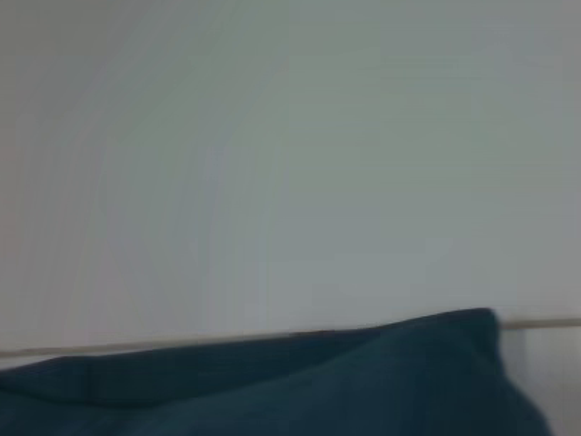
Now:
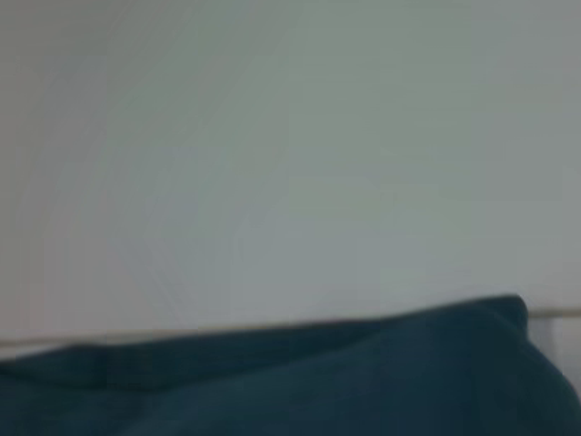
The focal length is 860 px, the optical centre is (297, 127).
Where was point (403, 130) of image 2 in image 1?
[388, 141]
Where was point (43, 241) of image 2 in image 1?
[37, 254]
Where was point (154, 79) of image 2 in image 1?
[147, 91]
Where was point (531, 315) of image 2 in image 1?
[505, 327]
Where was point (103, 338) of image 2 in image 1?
[93, 350]
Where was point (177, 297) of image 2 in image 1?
[165, 309]
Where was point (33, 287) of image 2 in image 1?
[27, 299]
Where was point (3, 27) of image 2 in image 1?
[2, 40]
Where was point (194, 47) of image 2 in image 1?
[186, 59]
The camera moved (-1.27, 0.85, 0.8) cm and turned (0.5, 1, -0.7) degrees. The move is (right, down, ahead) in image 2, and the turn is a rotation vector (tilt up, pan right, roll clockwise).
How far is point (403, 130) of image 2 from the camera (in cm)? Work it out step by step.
Match in image 1: (388, 141)
Lens distortion: small
Without the rotation = (388, 141) rotated by (-0.5, -1, 0.7) degrees = (373, 149)
Shift in x = 373 - 403 = -30 px
Pixels from centre = 373 - 297 = 76 px
Depth = (focal length · move right - pixels from centre · move ahead) / shift = (860 · (-1.27) - 76 · 0.8) / (-30) = (-1092.2 - 60.8) / (-30) = -1153 / (-30) = 38.4 cm
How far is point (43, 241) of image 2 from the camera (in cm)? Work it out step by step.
Match in image 1: (37, 254)
Lens distortion: small
Without the rotation = (37, 254) rotated by (-0.5, -1, 0.7) degrees = (19, 259)
Shift in x = 19 - 43 = -24 px
Pixels from centre = 19 - 297 = -278 px
Depth = (focal length · move right - pixels from centre · move ahead) / shift = (860 · (-1.27) - (-278) · 0.8) / (-24) = (-1092.2 - (-222.4)) / (-24) = -869.8 / (-24) = 36.2 cm
